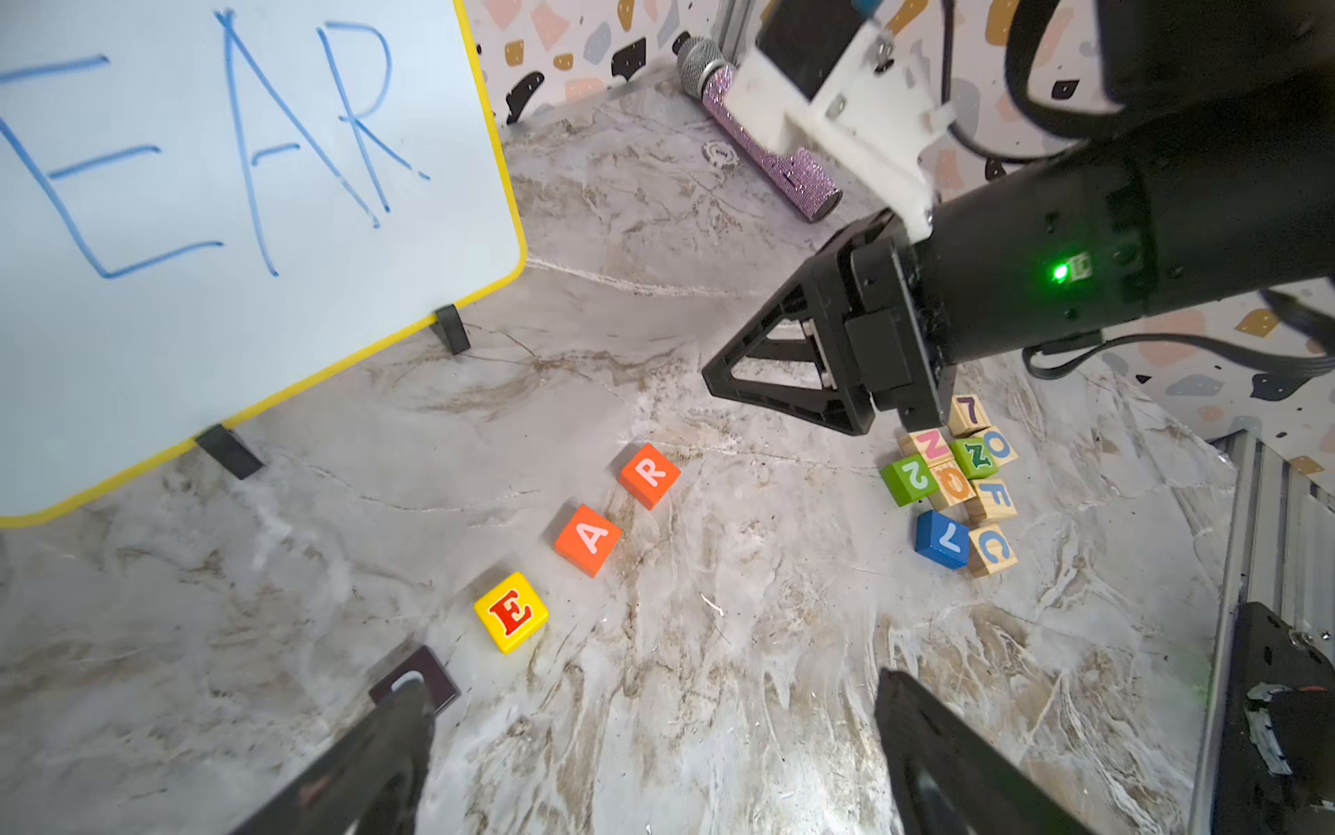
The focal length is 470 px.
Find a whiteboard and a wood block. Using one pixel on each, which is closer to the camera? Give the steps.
Whiteboard: pixel (257, 198), depth ≈ 22.7 cm
Wood block: pixel (651, 474), depth ≈ 30.6 cm
Compare the depths: 22.7 < 30.6
Closer: whiteboard
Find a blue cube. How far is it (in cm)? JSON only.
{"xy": [943, 537], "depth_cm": 33.3}
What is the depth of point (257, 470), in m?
0.27
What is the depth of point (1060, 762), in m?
0.30
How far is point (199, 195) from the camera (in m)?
0.21
